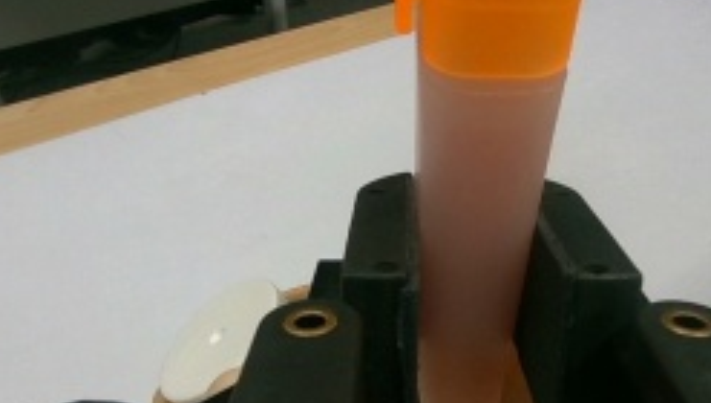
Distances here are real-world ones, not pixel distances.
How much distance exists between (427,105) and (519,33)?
15mm

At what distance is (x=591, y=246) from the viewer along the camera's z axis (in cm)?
8.4

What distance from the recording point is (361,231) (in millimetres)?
93

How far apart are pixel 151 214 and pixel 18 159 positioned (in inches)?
3.50

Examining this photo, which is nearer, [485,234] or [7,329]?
[485,234]

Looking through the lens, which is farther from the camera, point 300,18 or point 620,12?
point 300,18

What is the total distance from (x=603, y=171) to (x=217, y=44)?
186.6 cm

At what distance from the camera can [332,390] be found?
6.4 centimetres

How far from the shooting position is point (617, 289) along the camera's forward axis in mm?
76

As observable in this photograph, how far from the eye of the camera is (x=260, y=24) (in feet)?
7.13

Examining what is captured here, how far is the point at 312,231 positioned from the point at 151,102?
0.19 m

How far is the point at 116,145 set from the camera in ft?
1.09

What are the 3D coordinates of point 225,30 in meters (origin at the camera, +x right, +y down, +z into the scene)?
(-0.411, -0.548, 2.130)

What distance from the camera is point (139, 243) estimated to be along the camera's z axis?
10.53 inches

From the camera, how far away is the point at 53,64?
199.8 centimetres

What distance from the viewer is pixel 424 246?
95mm

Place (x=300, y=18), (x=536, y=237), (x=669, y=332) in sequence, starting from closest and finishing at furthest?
1. (x=669, y=332)
2. (x=536, y=237)
3. (x=300, y=18)

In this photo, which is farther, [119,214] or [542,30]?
[119,214]

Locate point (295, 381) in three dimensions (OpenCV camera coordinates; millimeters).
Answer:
(-6, 19, 66)

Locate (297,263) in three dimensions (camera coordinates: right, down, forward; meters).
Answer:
(-0.022, 0.025, 0.253)

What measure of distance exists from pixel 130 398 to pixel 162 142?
16.1 centimetres

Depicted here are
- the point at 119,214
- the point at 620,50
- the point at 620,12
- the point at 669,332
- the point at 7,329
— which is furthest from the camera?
the point at 620,12

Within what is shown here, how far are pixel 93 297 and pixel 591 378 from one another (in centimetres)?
20.8
